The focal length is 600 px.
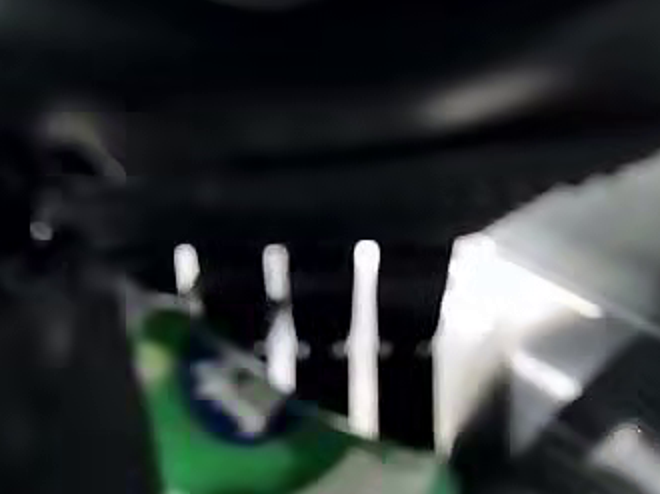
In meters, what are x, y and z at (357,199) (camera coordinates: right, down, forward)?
(0.003, -0.005, 0.069)

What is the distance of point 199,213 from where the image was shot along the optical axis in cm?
7.0

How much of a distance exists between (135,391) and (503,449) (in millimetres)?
96

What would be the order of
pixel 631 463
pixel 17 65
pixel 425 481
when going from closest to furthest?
1. pixel 17 65
2. pixel 425 481
3. pixel 631 463

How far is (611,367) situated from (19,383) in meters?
0.12

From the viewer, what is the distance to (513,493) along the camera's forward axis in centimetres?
13.8

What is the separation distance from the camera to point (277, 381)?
10.3cm

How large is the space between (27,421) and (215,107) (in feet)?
0.13

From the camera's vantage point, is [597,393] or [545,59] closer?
[545,59]

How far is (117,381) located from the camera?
7.2 centimetres

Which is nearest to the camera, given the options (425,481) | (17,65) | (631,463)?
(17,65)

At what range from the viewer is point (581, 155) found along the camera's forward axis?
6.8 cm

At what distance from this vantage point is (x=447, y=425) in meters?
0.14

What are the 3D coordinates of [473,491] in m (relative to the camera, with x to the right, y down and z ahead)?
(0.035, 0.059, 0.140)

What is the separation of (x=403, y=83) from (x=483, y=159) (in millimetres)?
12

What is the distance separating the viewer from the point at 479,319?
13.9cm

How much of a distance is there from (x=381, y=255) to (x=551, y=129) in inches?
1.65

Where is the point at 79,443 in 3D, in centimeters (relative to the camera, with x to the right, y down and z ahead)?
(-3.0, 2.3, 6.8)

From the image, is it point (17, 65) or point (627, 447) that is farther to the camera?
point (627, 447)

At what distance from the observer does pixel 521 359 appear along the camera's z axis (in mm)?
136

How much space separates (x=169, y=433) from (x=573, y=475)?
0.10 meters

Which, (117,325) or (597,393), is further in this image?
(597,393)

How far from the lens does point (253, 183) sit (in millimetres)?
67
